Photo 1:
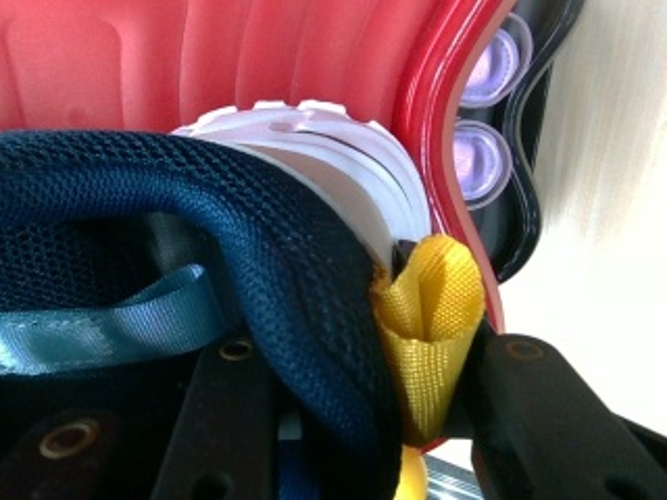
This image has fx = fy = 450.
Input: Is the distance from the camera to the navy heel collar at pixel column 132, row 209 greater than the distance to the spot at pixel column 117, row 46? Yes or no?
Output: No.
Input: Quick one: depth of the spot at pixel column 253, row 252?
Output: 7.4 centimetres.
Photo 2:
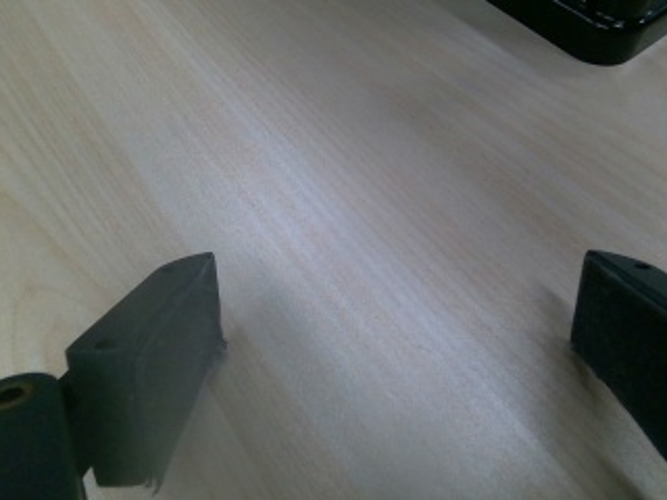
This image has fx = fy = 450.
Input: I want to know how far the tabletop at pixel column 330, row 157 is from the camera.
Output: 12.9 centimetres.
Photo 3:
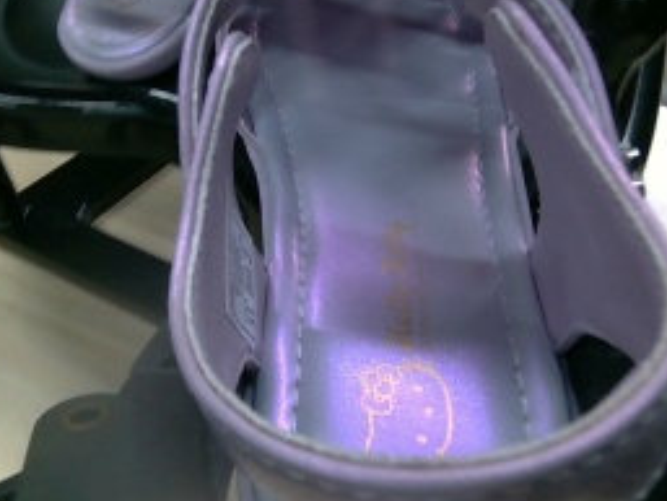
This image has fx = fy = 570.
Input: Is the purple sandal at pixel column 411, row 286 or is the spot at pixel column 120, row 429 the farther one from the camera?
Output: The purple sandal at pixel column 411, row 286.
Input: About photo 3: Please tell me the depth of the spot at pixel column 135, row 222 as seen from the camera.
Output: 31.0 centimetres.
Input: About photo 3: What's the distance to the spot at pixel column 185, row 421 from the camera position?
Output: 7.0 centimetres.
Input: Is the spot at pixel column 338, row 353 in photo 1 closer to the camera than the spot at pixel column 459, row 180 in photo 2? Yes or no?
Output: Yes.
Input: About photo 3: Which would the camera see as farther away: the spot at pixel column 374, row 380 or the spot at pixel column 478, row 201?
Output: The spot at pixel column 478, row 201.
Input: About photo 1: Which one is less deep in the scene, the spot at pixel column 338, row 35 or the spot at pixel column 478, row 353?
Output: The spot at pixel column 478, row 353.
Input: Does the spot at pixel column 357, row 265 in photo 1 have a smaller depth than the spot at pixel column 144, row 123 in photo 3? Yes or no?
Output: Yes.
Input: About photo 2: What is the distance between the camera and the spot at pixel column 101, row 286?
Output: 11.3 centimetres.
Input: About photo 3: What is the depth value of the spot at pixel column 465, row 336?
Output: 9.0 centimetres.
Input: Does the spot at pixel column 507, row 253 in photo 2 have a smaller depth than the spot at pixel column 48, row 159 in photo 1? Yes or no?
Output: No.
